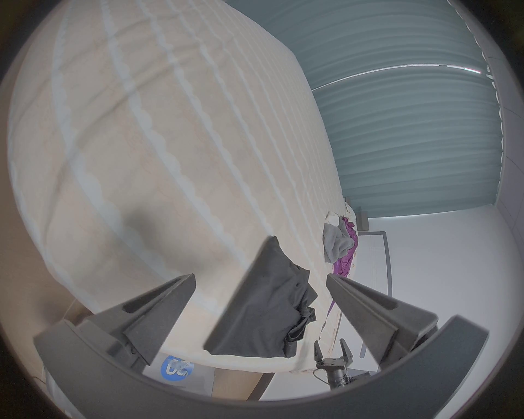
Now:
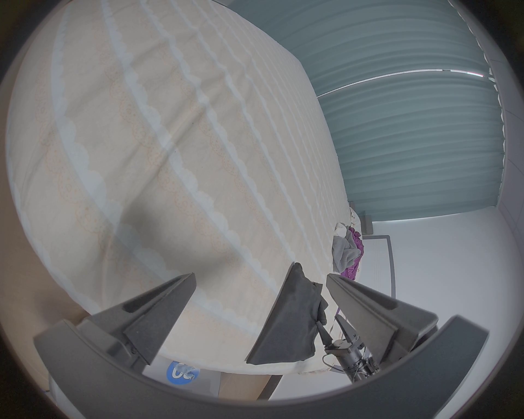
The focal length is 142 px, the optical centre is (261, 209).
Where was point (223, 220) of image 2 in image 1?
[173, 163]
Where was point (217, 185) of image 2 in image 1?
[172, 129]
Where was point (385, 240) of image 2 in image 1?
[381, 236]
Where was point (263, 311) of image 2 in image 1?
[224, 287]
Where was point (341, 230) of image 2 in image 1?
[333, 218]
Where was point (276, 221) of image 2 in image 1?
[246, 183]
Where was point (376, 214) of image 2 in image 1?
[372, 210]
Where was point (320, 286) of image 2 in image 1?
[306, 272]
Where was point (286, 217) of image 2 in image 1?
[260, 184]
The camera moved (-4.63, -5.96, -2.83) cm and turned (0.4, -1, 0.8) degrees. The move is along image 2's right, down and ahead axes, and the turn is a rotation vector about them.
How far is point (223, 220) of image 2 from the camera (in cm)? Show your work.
Same point in image 1: (173, 163)
Lens distortion: too large to triangulate
Depth ~ 16.3 cm
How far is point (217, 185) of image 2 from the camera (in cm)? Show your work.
Same point in image 1: (172, 129)
Lens distortion: too large to triangulate
Depth ~ 16.0 cm
